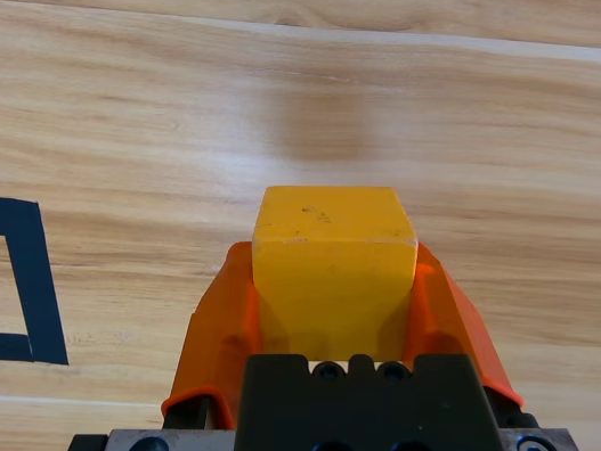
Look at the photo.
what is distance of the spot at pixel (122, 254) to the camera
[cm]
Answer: 23.0 centimeters
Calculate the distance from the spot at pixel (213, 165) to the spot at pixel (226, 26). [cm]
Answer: 6.0 centimeters
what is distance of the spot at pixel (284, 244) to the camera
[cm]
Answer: 11.3 centimeters
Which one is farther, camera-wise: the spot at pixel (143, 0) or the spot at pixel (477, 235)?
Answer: the spot at pixel (477, 235)
